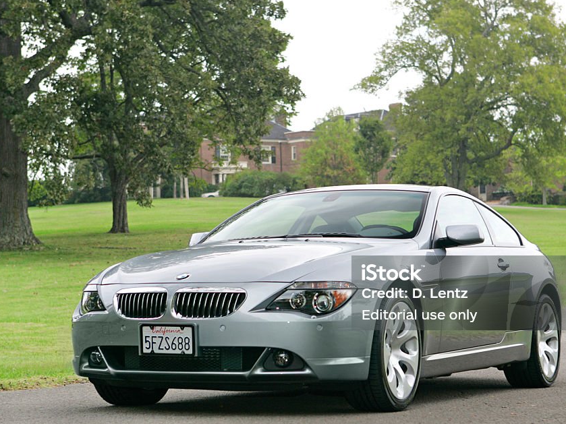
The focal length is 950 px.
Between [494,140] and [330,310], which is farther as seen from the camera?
[494,140]

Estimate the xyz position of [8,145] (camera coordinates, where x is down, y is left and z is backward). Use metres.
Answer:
(-2.38, 9.87, -34.27)

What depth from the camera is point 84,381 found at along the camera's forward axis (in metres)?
8.92

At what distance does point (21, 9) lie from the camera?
28.7m

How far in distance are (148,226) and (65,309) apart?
44.5 metres

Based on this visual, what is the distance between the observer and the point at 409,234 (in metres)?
7.10

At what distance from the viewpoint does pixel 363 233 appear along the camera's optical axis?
720 cm

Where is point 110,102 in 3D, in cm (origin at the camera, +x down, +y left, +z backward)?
(-371, 580, -3215)

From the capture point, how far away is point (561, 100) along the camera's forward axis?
213ft

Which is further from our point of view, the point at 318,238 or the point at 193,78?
the point at 193,78

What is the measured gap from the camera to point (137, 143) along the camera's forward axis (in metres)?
31.2

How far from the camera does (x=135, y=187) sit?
34.2 metres

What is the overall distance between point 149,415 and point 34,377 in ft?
10.6

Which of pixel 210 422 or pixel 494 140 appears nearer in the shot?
pixel 210 422

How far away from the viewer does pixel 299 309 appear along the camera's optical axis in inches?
234

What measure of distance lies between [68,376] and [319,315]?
4.26 metres

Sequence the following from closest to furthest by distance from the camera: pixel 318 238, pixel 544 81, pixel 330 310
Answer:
pixel 330 310
pixel 318 238
pixel 544 81

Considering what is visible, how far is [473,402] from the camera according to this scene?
282 inches

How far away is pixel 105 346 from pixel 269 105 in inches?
1097

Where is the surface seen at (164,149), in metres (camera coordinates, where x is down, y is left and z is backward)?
(-2.03, 3.86, -31.14)

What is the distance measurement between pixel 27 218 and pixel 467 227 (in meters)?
31.2

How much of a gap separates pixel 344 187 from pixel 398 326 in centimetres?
189

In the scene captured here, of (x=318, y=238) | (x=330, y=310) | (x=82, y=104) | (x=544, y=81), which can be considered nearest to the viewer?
(x=330, y=310)
